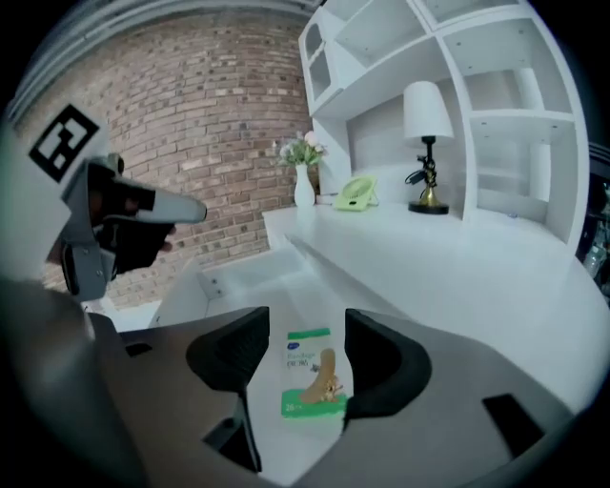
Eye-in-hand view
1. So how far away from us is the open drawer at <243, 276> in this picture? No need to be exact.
34 cm
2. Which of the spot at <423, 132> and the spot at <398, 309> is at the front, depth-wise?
The spot at <398, 309>
